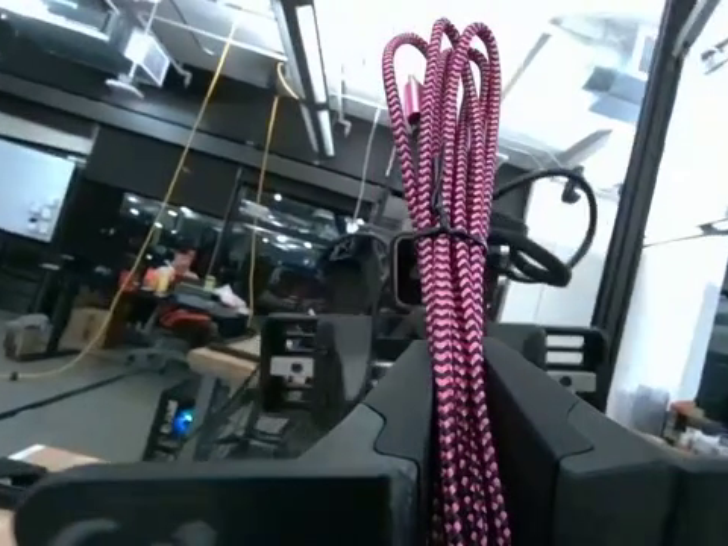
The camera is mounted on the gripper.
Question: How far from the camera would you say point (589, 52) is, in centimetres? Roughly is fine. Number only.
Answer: 277

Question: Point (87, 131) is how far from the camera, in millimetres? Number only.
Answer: 4595

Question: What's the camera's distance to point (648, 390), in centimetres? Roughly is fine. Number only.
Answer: 367

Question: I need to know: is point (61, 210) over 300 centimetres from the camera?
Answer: Yes

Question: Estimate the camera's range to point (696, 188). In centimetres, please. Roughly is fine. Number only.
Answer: 353

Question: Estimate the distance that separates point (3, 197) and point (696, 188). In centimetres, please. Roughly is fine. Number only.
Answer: 558

